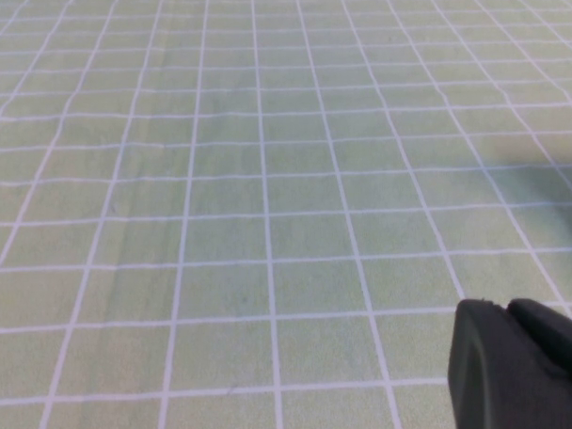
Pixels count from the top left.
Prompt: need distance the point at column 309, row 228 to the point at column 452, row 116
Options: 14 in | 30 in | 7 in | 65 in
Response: 7 in

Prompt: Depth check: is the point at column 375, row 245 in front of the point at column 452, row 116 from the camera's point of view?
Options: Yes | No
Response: Yes

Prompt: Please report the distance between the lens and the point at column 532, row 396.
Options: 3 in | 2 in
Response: 3 in

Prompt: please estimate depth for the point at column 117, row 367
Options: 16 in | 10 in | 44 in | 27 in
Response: 10 in

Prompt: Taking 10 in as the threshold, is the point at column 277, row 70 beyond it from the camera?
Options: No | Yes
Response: Yes

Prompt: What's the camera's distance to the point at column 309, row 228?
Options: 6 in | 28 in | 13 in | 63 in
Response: 13 in

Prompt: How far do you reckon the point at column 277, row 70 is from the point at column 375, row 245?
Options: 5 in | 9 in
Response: 9 in

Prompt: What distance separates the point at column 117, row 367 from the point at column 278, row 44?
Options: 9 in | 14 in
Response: 14 in

